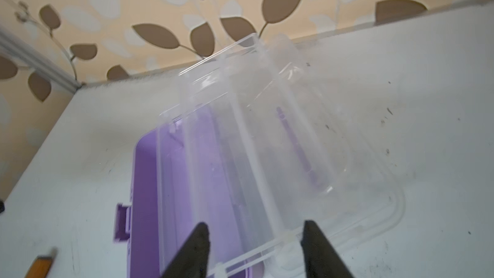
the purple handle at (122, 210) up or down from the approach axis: Down.
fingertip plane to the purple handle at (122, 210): 15 centimeters.
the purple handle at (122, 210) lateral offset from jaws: Left: 19 centimeters.
